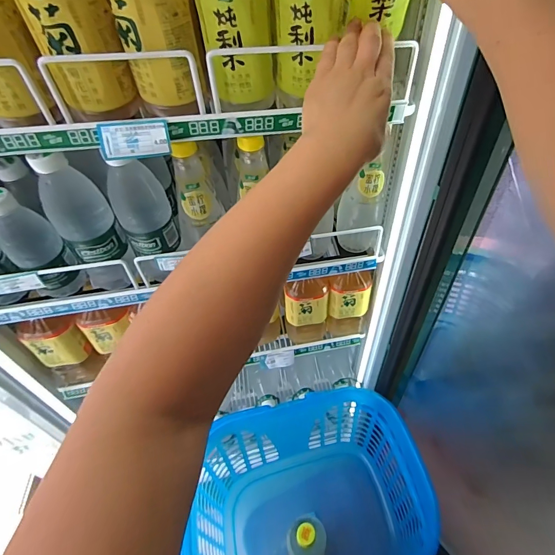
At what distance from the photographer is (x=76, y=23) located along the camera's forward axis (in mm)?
308

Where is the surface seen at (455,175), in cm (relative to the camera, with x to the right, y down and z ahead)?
(18.3, -10.5, 35.1)

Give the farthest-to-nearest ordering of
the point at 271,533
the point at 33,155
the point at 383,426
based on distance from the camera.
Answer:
the point at 271,533 → the point at 383,426 → the point at 33,155

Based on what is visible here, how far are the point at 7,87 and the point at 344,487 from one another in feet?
2.919

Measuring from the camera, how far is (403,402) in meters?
0.839

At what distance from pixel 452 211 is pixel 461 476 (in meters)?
0.590

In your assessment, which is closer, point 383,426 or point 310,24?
point 310,24

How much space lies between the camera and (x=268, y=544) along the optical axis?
81.6cm

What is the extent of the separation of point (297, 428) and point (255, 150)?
619 millimetres

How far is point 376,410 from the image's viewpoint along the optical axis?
28.97 inches

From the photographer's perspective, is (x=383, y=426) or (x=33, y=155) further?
(x=383, y=426)

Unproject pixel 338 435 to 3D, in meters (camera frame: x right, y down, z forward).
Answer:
(0.144, 0.346, 0.845)

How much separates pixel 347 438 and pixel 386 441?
13.2cm

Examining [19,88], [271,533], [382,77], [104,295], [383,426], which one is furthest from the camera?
[271,533]

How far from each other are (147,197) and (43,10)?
20.2cm

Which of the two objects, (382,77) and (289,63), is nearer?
(382,77)

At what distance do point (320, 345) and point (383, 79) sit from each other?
56.8 centimetres

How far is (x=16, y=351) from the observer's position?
645mm

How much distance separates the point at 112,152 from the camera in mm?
371

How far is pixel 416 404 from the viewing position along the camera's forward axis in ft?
2.594

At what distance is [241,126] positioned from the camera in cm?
38.6

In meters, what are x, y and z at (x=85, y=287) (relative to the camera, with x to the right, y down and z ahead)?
(-0.276, 0.010, 0.585)

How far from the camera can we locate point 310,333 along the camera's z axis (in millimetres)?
759
